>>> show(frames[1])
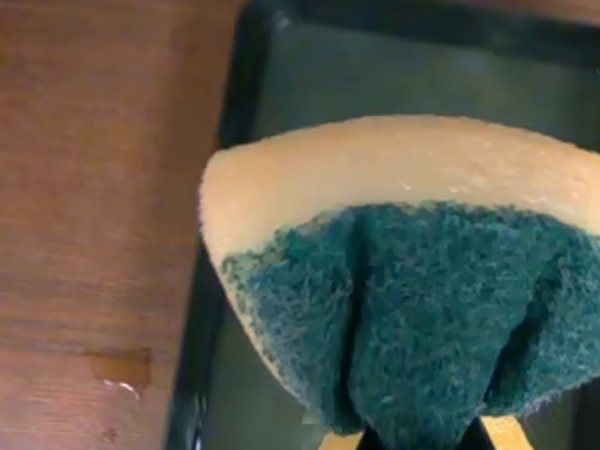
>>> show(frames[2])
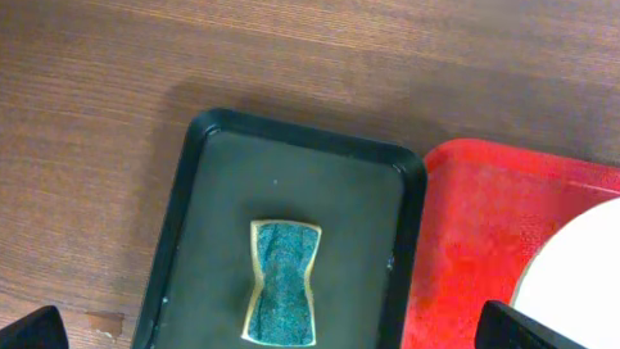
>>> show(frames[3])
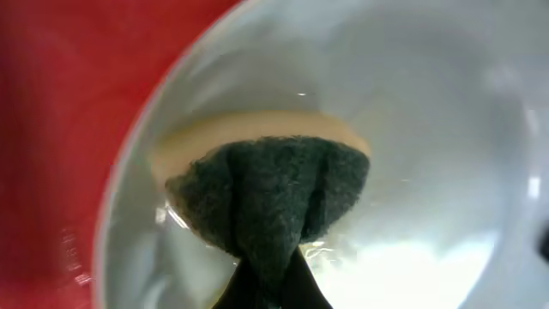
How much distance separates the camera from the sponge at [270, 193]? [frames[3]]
Estimated at 7.3 centimeters.
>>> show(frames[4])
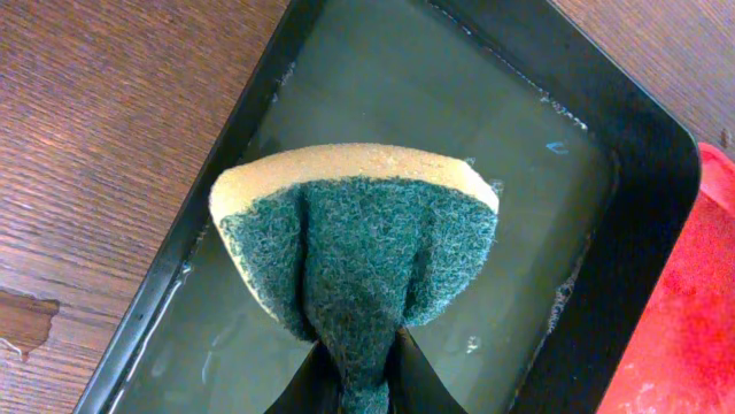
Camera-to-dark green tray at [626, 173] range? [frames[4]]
Around 19.4 centimeters.
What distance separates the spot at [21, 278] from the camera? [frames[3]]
I'd say 8.2 centimeters.
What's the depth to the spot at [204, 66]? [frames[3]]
Close to 8.2 centimeters.
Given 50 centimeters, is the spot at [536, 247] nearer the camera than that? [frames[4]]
yes
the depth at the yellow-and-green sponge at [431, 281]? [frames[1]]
That's 7.1 centimeters.
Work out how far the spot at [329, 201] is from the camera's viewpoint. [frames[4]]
Somewhere near 7.0 centimeters.
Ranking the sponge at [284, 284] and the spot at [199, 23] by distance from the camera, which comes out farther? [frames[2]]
The spot at [199, 23] is more distant.
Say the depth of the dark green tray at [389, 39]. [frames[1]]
31.7 centimeters from the camera.
